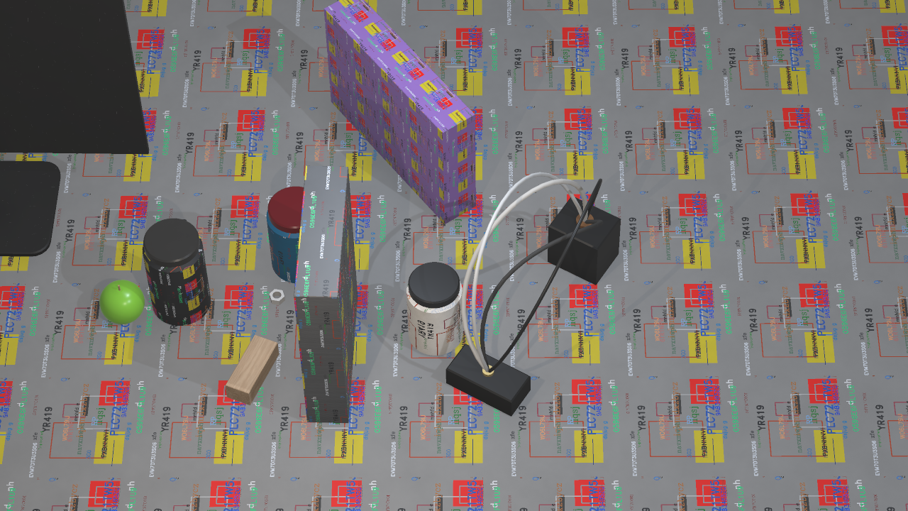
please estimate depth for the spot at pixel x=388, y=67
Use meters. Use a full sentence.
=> Along the camera's viewing axis, the spot at pixel x=388, y=67 is 3.59 metres out.
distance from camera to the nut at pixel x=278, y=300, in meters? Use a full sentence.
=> The distance from the camera to the nut at pixel x=278, y=300 is 3.59 metres.
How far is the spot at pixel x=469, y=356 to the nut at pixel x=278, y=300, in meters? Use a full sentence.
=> The real-world distance between the spot at pixel x=469, y=356 and the nut at pixel x=278, y=300 is approximately 0.29 metres.
